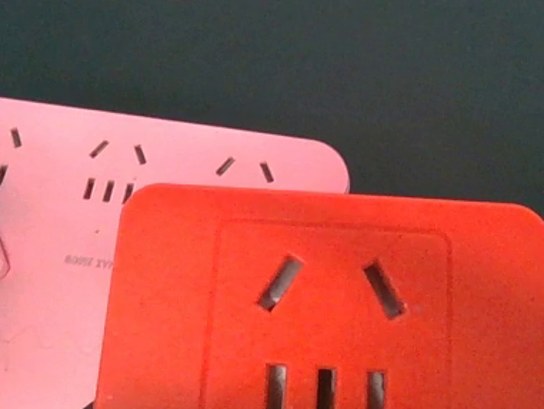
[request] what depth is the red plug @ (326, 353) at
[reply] Close to 69 mm.
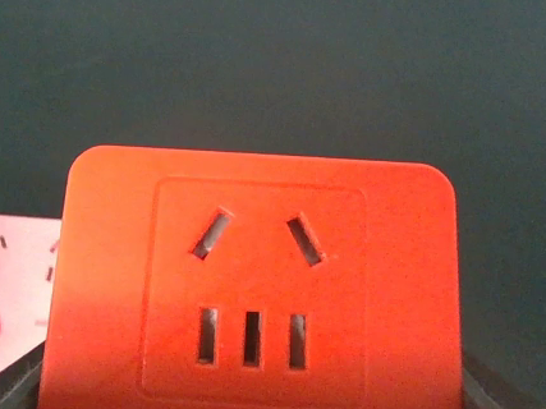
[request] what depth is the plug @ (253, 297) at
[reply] Close to 71 mm.
